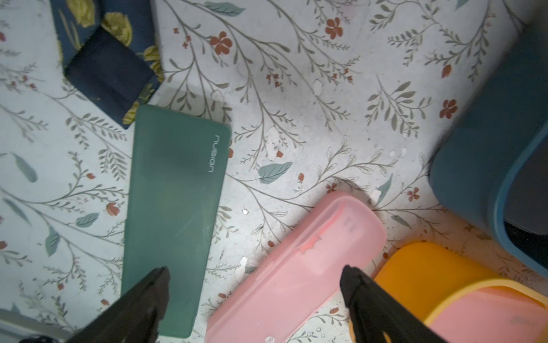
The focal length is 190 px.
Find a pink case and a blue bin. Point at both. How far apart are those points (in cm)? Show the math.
Pink case: pixel (339, 236), depth ≈ 18.0 cm
Blue bin: pixel (486, 150), depth ≈ 13.6 cm
Difference across the image ≈ 11.2 cm
Depth difference = 18.0 - 13.6 = 4.4 cm
Distance = sqrt(difference across the image^2 + depth difference^2) = sqrt(11.2^2 + 4.4^2) = 12.0 cm
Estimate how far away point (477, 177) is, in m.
0.136
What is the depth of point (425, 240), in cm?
20.8
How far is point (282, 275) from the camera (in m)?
0.185
